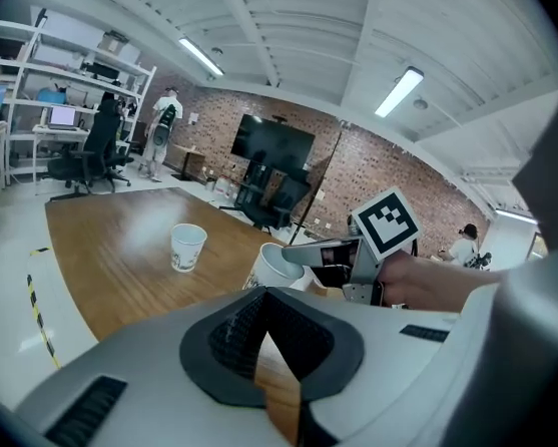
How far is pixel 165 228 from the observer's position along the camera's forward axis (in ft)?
1.25

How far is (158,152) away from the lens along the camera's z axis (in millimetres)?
2088

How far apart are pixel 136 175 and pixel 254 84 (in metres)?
3.15

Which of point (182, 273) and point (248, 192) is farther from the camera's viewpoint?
point (248, 192)

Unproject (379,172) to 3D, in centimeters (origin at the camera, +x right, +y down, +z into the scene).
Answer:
(198.6, -94.5, 260.9)

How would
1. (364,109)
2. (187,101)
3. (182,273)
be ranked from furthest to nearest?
(187,101) > (364,109) > (182,273)

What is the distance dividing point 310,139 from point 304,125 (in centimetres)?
95.2

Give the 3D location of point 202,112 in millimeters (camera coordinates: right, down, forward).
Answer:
(-1849, -2717, 2863)

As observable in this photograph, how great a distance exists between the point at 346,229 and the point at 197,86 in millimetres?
5072

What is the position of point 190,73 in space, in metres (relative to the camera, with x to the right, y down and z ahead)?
(-1.938, -3.362, 2.092)

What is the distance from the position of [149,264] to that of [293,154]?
2.21m

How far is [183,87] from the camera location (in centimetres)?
271.5

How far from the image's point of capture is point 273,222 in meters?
1.74

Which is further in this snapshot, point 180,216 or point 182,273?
point 180,216

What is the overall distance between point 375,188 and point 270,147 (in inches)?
85.07

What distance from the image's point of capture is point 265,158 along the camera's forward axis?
2.17m

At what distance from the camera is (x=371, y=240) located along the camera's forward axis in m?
0.16

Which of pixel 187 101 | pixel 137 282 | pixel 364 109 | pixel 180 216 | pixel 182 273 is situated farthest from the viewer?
pixel 187 101

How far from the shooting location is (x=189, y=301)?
242 mm

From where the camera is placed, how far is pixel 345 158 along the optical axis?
8.756ft

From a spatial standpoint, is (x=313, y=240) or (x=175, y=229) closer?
(x=175, y=229)

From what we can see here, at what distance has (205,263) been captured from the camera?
1.150 feet

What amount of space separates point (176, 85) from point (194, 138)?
6.736ft
